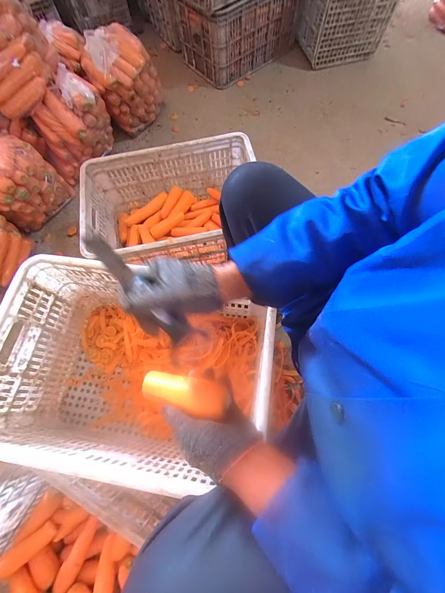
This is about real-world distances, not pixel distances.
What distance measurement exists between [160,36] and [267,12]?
2.217 feet

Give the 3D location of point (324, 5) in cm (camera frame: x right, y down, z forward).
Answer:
(48.4, -138.7, 124.4)

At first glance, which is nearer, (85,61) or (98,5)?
(85,61)

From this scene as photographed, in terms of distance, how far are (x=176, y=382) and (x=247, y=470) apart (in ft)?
0.458

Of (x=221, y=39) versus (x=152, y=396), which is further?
(x=221, y=39)

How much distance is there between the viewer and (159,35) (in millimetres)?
1574

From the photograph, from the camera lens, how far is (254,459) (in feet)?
0.964

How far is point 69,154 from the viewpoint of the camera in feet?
3.528

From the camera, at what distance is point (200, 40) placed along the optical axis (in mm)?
1347

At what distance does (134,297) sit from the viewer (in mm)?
296

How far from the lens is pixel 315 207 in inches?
13.05

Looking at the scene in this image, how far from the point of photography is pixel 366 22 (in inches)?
48.97

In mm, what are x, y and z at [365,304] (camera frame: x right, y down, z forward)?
(125, 7, 227)

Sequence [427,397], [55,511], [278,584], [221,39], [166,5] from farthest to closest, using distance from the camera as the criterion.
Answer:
[166,5] > [221,39] > [55,511] > [278,584] > [427,397]

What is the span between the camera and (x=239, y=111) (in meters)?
1.287

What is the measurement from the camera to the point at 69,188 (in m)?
1.098

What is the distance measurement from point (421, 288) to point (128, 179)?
0.951 metres

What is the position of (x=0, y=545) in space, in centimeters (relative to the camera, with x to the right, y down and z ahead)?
(-52.2, 58.6, 61.4)

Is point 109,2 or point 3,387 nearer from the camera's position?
point 3,387

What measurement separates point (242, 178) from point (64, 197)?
97.8 cm

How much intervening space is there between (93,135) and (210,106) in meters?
0.606

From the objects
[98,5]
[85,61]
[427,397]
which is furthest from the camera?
[98,5]

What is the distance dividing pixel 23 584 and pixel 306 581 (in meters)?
0.753
